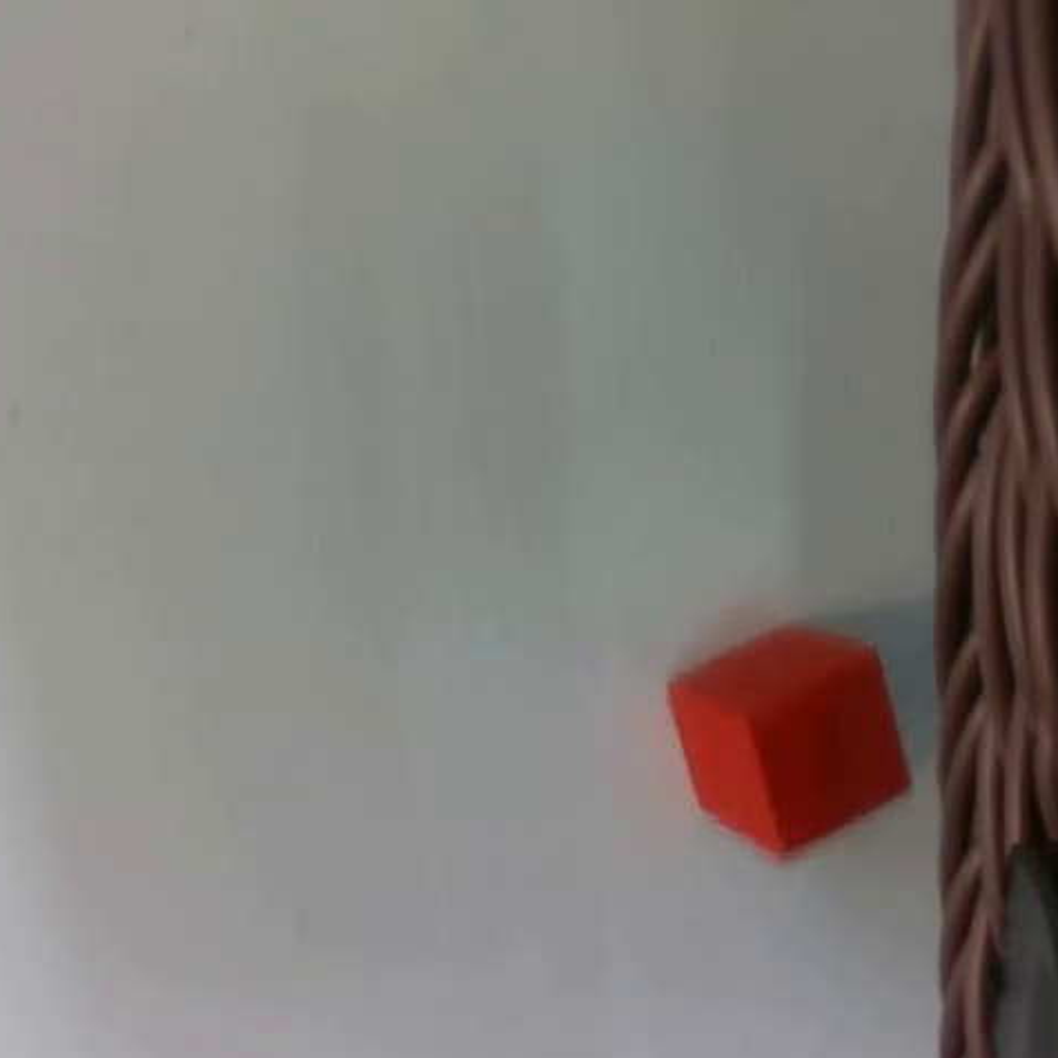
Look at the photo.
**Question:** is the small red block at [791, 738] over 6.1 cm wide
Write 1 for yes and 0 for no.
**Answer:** 0

